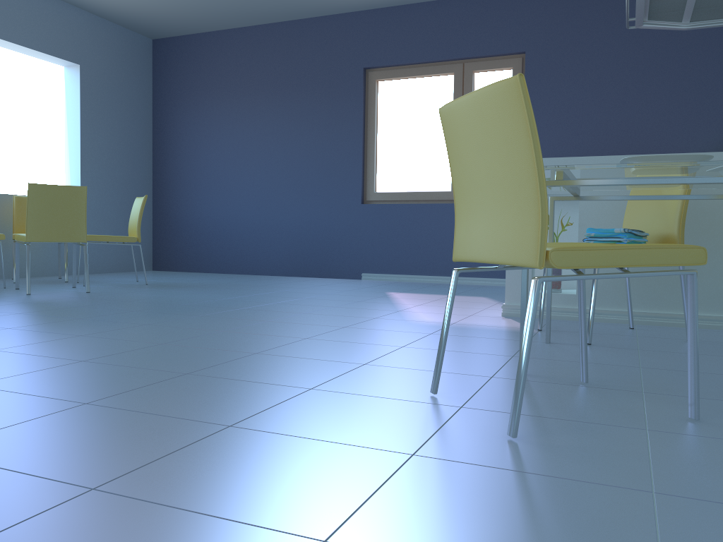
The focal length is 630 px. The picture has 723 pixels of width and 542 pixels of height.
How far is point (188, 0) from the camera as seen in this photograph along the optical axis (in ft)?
18.4

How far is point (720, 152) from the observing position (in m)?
2.81

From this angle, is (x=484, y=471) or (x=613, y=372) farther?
(x=613, y=372)

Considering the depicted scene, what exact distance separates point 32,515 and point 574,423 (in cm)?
101

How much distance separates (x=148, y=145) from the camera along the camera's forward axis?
6763mm

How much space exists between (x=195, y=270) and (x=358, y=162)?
2.15 metres

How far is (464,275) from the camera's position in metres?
5.52

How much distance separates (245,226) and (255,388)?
4950mm

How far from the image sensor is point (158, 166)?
6792 mm

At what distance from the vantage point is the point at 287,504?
0.90 meters

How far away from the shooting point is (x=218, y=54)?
643 cm

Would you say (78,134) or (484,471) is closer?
(484,471)

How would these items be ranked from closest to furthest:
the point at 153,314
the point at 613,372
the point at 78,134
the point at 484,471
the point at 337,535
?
the point at 337,535 → the point at 484,471 → the point at 613,372 → the point at 153,314 → the point at 78,134

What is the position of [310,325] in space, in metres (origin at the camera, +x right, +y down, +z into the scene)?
(-0.22, 0.24, 2.74)

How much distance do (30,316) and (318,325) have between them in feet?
4.44

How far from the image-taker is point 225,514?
861 mm

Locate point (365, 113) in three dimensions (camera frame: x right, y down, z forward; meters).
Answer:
(0.04, -1.48, 5.90)

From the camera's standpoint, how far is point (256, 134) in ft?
20.7

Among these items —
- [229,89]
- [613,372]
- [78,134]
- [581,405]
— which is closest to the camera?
[581,405]

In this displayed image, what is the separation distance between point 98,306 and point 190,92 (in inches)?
152

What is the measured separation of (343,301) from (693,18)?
2.45 m

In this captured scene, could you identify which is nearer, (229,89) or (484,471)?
(484,471)

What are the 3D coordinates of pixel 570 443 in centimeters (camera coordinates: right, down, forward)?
(40, 33, 119)
